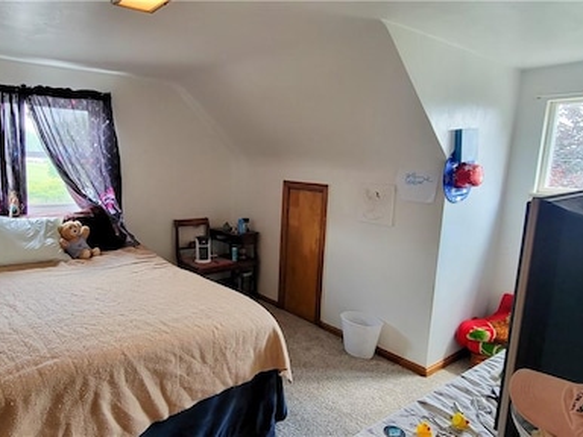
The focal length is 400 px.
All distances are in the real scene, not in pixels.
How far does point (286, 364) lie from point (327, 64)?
1.75 m

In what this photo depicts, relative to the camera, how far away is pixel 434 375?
113 inches

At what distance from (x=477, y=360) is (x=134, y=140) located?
10.6ft

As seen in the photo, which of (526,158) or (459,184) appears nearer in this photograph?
(459,184)

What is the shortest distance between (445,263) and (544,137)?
118 cm

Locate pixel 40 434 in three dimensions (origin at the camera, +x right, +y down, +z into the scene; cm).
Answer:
(-89, 76, 129)

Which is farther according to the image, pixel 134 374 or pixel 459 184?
pixel 459 184

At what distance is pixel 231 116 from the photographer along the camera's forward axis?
3.54 metres

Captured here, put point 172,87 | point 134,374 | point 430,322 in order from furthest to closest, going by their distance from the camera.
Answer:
point 172,87 → point 430,322 → point 134,374

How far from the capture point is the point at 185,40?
231cm

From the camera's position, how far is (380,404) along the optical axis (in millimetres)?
2434

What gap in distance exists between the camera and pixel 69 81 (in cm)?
296

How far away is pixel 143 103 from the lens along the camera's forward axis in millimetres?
3398

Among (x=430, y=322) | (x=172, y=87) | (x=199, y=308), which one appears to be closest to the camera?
(x=199, y=308)

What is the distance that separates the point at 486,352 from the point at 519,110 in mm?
1752

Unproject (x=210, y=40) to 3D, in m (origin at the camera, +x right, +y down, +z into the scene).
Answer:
(-0.49, -1.06, 2.30)

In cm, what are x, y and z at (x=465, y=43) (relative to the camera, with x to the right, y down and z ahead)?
(97, -101, 242)

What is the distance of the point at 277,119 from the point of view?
10.5 feet

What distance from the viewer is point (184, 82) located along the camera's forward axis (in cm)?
344

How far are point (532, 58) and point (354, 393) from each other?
241cm

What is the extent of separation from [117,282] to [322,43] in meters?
1.86

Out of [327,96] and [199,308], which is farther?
[327,96]

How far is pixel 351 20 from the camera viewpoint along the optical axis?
200cm
